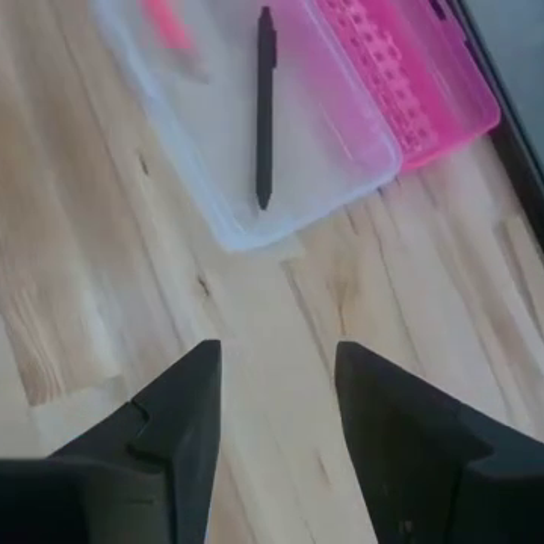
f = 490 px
how much further does the gripper need to advance to be level with the black pen @ (268, 30)
Give it in m. Answer: 0.271 m
How far up or down in the gripper frame must the TCP shift to be aligned with the black pen @ (268, 30)? Give it in m. Answer: 0.094 m up
